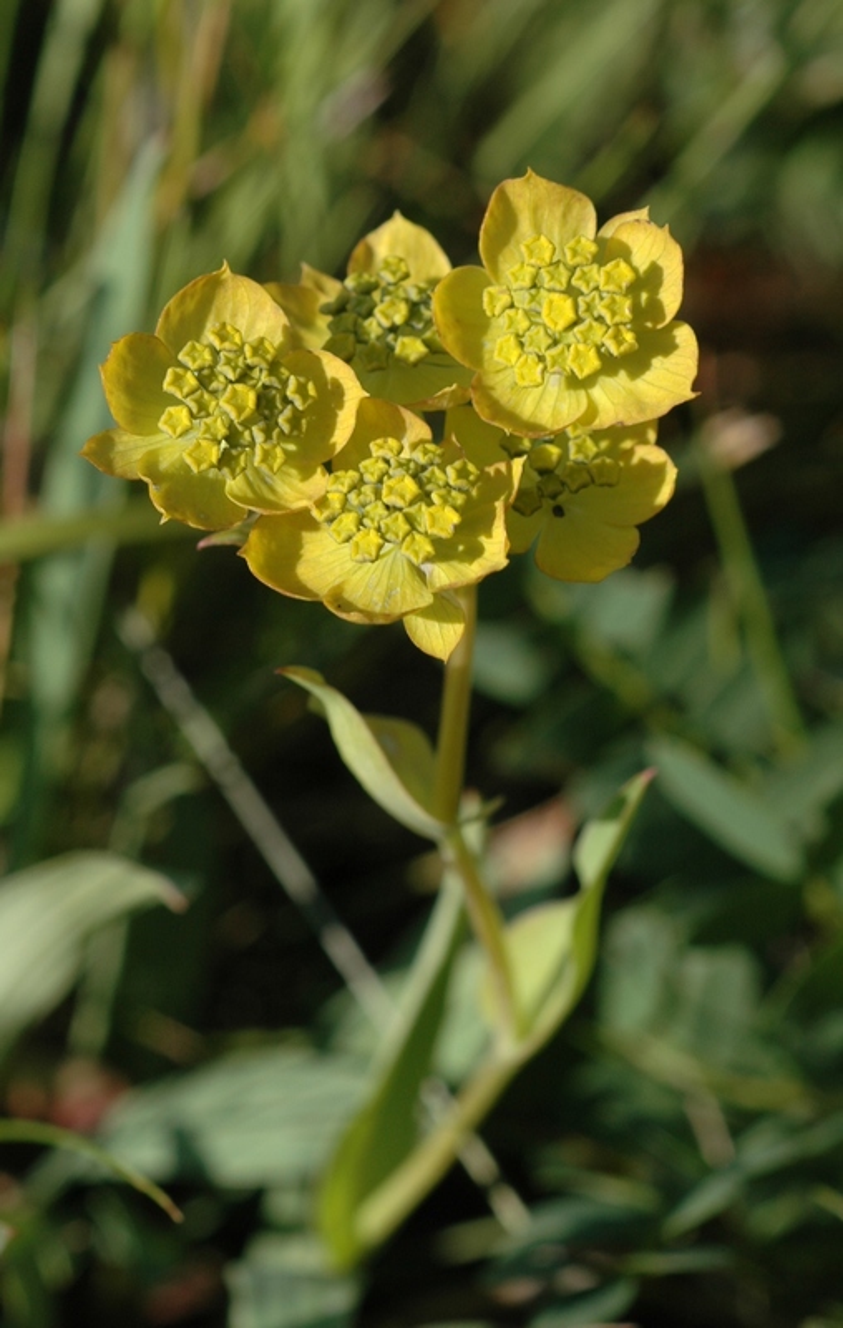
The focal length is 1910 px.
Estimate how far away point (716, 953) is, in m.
0.16
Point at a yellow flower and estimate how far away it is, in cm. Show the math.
Position in the image: (223, 407)
Opposite edges: (107, 397), (352, 417)
Span in pixels = √((352 − 107)² + (417 − 397)²) = 246 px
Real span ≈ 1.5 cm
Depth = focal length × real span ÷ span in pixels = 1910 × 1.5 ÷ 246 = 11.6 cm
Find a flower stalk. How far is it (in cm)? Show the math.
Position in the image: (448, 815)
Opposite edges: (458, 593), (501, 1038)
Span in pixels = √((501 − 458)² + (1038 − 593)²) = 447 px
Real span ≈ 3.0 cm
Depth = focal length × real span ÷ span in pixels = 1910 × 3.0 ÷ 447 = 12.8 cm
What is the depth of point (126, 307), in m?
0.16
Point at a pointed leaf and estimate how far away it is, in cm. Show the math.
Position in the image: (394, 1086)
Opposite edges: (334, 1259), (460, 890)
Span in pixels = √((460 − 334)² + (1259 − 890)²) = 390 px
Real span ≈ 2.9 cm
Depth = focal length × real span ÷ span in pixels = 1910 × 2.9 ÷ 390 = 14.2 cm
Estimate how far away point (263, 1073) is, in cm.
16.3
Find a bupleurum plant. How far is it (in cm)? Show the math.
Position in the image: (423, 553)
Opposite edges: (423, 229), (432, 1184)
Span in pixels = √((432 − 423)² + (1184 − 229)²) = 955 px
Real span ≈ 5.9 cm
Depth = focal length × real span ÷ span in pixels = 1910 × 5.9 ÷ 955 = 11.8 cm
